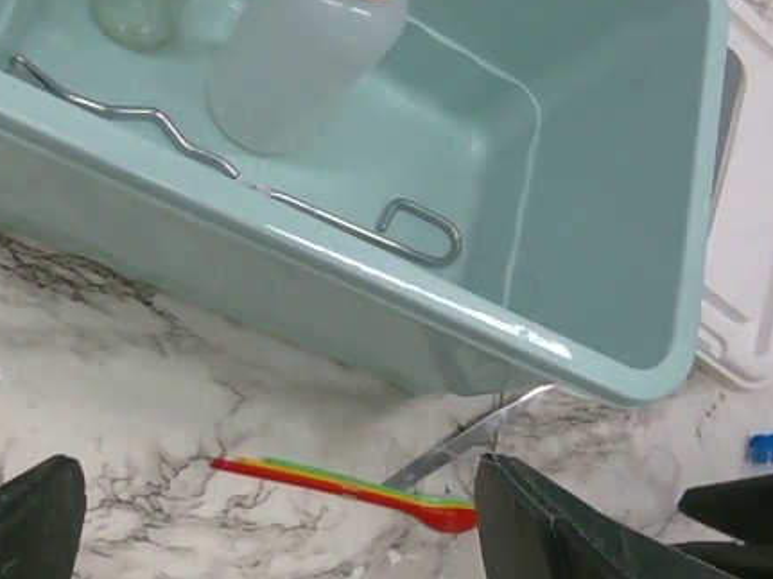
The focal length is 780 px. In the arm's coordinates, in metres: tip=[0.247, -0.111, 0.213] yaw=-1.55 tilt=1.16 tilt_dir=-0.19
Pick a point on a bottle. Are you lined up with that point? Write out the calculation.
Bottle: at (316, 33)
Where the gripper would land if it went straight down: (97, 525)
Offset right in the image ≈ 0.055 m
Offset up in the image ≈ 0.185 m
Image right, in the arm's axes = (cos(yaw), sin(yaw)) = (cos(-1.55), sin(-1.55)) = (0.021, -1.000)
Image up, in the arm's axes = (-sin(yaw), cos(yaw)) = (1.000, 0.021)
Move = offset right × image right + offset up × image up = 0.055 × (0.021, -1.000) + 0.185 × (1.000, 0.021) = (0.186, -0.051) m
Goal = tip + move = (0.247, -0.111) + (0.186, -0.051) = (0.433, -0.162) m
Length of the move = √(0.186² + (-0.051)²) = 0.193 m
Lined up (within 0.02 m)? 0.193 ≥ 0.02, so no
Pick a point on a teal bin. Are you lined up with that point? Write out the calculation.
Teal bin: at (533, 113)
Where the gripper would land if it went straight down: (97, 525)
Offset right in the image ≈ 0.209 m
Offset up in the image ≈ 0.220 m
Image right, in the arm's axes = (cos(yaw), sin(yaw)) = (cos(-1.55), sin(-1.55)) = (0.021, -1.000)
Image up, in the arm's axes = (-sin(yaw), cos(yaw)) = (1.000, 0.021)
Move = offset right × image right + offset up × image up = 0.209 × (0.021, -1.000) + 0.220 × (1.000, 0.021) = (0.224, -0.204) m
Goal = tip + move = (0.247, -0.111) + (0.224, -0.204) = (0.471, -0.315) m
Length of the move = √(0.224² + (-0.204)²) = 0.303 m
Lined up (within 0.02 m)? 0.303 ≥ 0.02, so no
